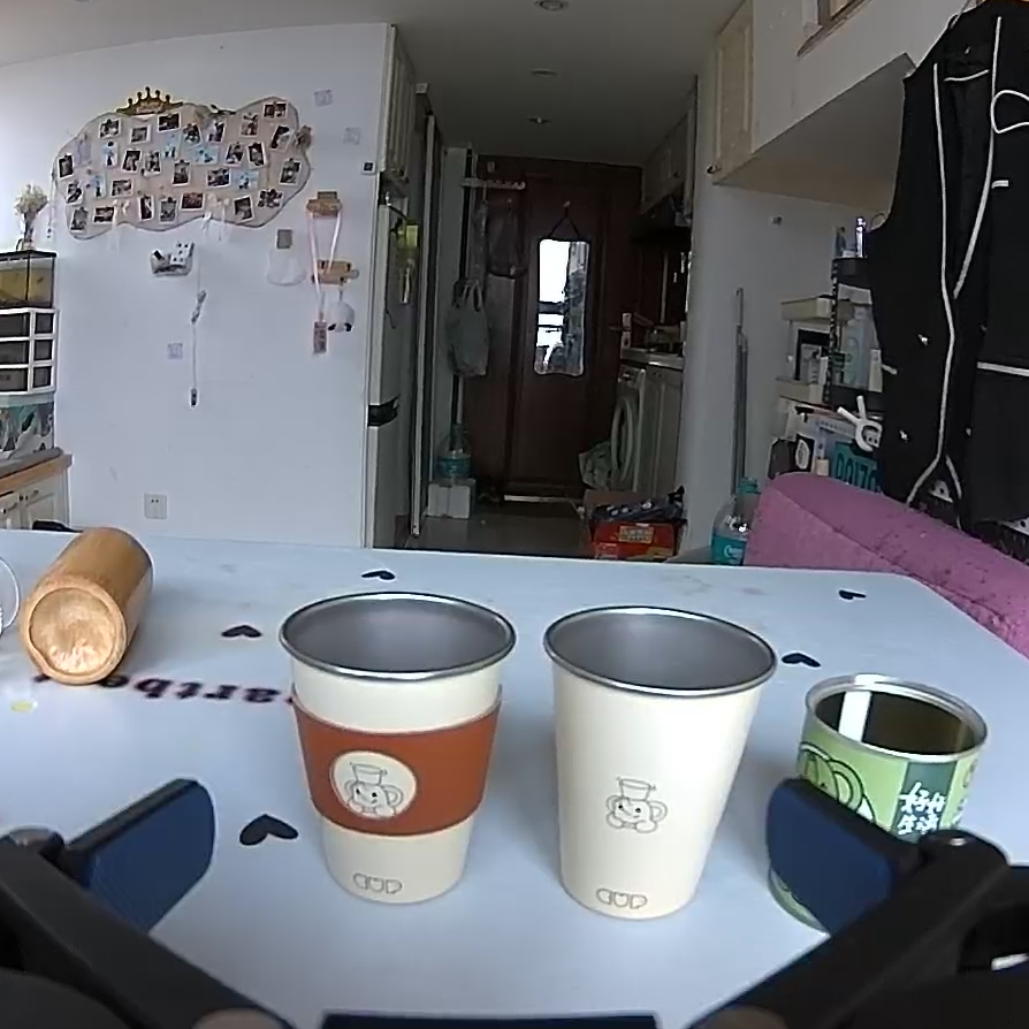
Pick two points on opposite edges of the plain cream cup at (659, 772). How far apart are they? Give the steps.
True size ≈ 12.2 cm
Edges: (659, 607), (659, 917)
Size in the image = 917 - 607 = 310 px
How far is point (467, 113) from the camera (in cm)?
341.5
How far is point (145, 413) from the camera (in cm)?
266.1
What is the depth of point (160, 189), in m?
2.470
